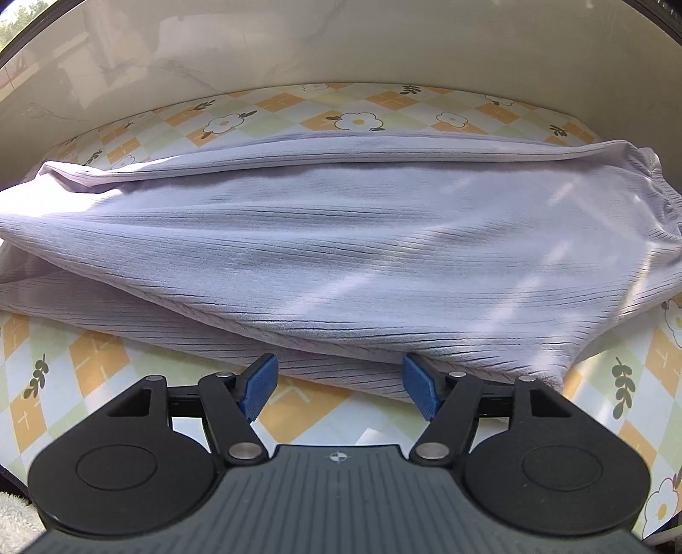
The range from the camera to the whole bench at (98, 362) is nineteen centimetres.
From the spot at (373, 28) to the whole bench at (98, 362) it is fifty-two centimetres.
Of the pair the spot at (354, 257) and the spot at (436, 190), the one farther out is the spot at (436, 190).
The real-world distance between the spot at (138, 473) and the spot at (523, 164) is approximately thirty-seven centimetres.
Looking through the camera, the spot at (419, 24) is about thirty-four centimetres away.
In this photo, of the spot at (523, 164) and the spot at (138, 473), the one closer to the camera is the spot at (138, 473).
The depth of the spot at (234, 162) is twenty-seven centimetres.
